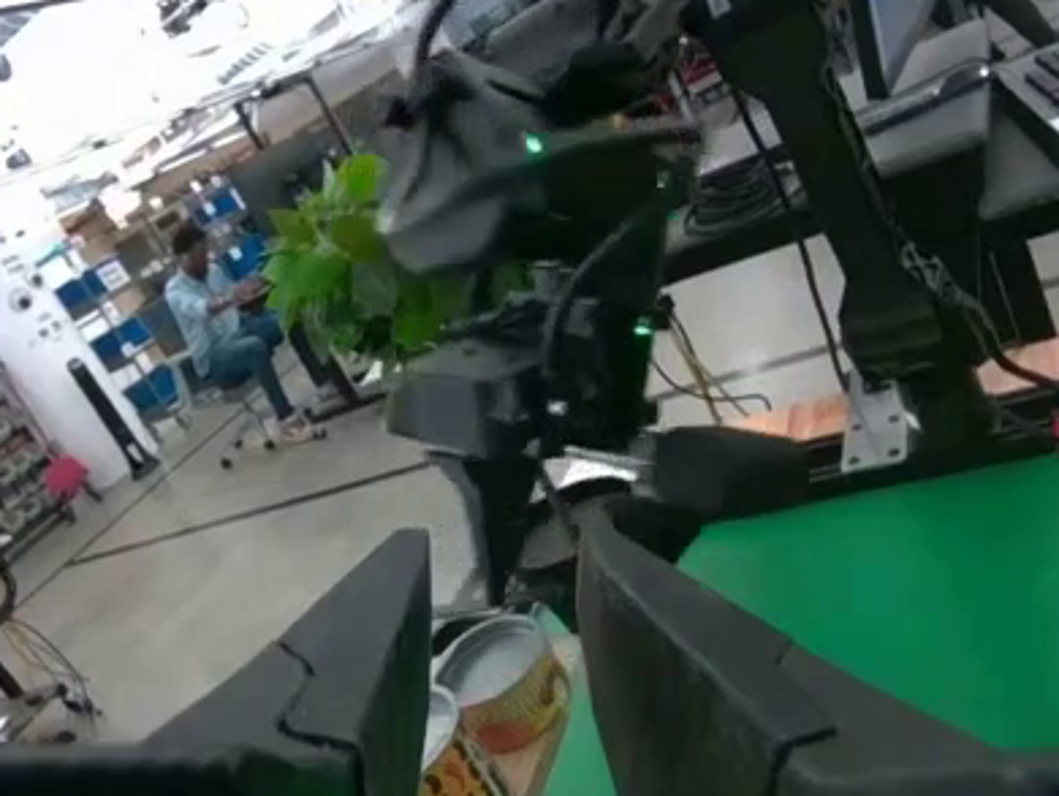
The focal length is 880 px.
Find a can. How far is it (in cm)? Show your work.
Pixel: (500, 672)
Edges: (473, 627), (538, 737)
Size in the image = sqrt((538 - 473)**2 + (737 - 627)**2) = 128 px
Real size ~ 6.9 cm
Distance = focal length * real size / size in the image = 880 * 6.9 / 128 = 47.4 cm
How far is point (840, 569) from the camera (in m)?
0.664
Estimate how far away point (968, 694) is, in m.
0.514
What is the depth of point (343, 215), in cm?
53.9
